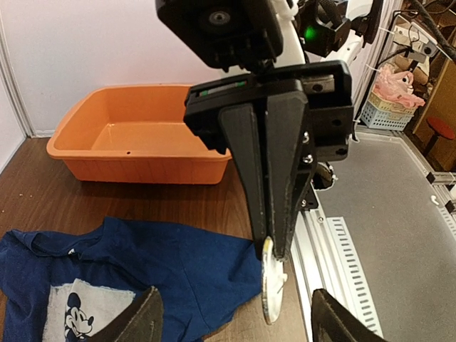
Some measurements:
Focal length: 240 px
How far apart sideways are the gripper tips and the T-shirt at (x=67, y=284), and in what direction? 26.2 cm to the left to line up with the T-shirt at (x=67, y=284).
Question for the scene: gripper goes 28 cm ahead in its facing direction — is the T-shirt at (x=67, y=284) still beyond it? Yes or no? No
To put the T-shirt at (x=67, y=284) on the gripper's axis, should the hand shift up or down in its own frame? For pointing at the T-shirt at (x=67, y=284), the required vertical shift in the gripper's frame is down.
